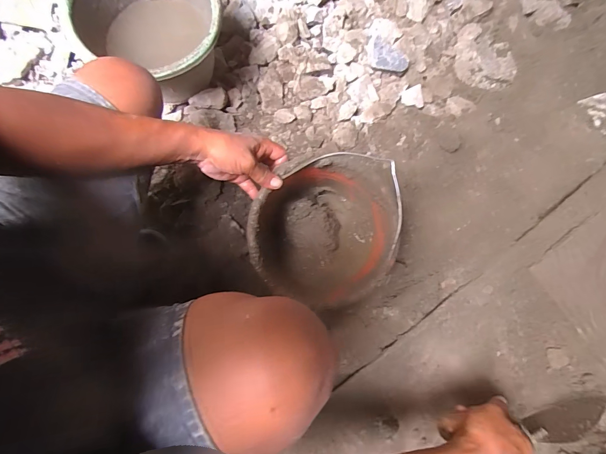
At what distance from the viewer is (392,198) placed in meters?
0.54

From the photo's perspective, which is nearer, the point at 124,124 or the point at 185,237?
the point at 124,124

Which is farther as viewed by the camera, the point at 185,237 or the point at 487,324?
the point at 185,237

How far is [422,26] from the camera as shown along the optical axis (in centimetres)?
87.4

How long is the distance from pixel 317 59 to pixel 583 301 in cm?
76.8

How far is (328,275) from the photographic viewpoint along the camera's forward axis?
597 millimetres

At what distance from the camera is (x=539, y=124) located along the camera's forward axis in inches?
31.04

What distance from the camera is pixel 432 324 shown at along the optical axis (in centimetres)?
61.8

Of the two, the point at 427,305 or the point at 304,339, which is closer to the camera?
the point at 304,339

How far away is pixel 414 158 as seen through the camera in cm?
74.7

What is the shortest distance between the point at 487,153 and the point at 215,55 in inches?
26.60

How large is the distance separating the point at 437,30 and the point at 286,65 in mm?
411

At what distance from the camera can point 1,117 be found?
0.34 meters

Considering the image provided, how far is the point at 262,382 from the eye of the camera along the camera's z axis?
0.26m

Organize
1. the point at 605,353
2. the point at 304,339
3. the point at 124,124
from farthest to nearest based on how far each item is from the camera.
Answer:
the point at 605,353, the point at 124,124, the point at 304,339

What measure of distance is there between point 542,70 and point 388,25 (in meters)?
0.41

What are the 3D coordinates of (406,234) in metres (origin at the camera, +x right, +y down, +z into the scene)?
(0.213, 0.015, 0.689)

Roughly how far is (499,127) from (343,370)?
64.8 cm

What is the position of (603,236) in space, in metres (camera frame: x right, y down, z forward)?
(0.586, 0.019, 0.654)

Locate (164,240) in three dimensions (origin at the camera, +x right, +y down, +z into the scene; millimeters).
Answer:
(-285, 28, 687)

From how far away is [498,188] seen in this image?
0.72 meters

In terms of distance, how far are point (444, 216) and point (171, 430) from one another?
0.62 metres

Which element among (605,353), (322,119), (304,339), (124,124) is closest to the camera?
(304,339)
